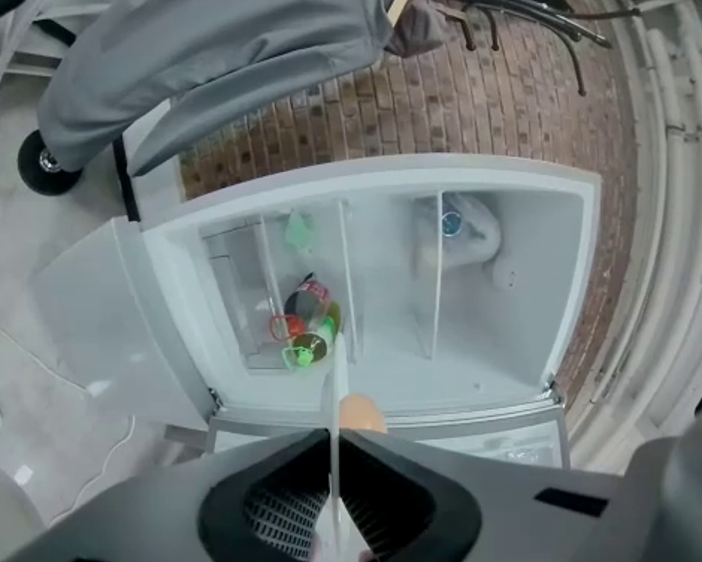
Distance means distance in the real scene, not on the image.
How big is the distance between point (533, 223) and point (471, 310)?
15.52 inches

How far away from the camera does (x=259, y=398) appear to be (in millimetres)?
479

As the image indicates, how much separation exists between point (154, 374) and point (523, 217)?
34.83 inches

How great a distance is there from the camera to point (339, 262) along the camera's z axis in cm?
74.3

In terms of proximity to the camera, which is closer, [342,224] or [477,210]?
[342,224]

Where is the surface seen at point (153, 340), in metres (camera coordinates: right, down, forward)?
(-0.373, 0.099, 0.327)

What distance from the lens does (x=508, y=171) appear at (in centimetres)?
28.5

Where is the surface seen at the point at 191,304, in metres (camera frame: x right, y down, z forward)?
(-0.325, 0.038, 0.399)

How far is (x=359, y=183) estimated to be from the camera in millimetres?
304

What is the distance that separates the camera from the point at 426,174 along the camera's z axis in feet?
0.969

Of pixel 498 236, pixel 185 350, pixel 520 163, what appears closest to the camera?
pixel 520 163

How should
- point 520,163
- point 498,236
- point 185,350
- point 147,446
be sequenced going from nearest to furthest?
point 520,163 < point 185,350 < point 498,236 < point 147,446

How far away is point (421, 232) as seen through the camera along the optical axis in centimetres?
64.8

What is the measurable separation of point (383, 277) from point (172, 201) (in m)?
0.941

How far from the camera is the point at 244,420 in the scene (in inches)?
15.98

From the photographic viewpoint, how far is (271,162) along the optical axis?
0.794 metres

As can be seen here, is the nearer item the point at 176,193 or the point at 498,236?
the point at 498,236

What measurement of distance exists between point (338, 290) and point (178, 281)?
49.4cm

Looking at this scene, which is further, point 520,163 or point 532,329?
point 532,329

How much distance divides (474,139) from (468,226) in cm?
45.9

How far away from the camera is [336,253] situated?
734 mm

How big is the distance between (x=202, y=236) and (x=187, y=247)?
0.052m

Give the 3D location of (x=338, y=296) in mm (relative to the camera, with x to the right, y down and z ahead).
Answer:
(-44, 53, 776)
